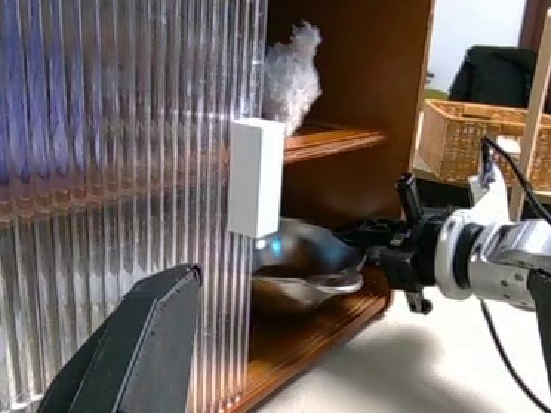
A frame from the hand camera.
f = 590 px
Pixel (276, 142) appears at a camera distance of 12 in.
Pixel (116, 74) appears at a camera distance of 9 in.
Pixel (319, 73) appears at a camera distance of 21 in.
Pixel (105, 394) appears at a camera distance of 3 in.
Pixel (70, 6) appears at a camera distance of 8 in.
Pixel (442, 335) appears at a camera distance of 20 in.
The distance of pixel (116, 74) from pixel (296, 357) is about 11 in.
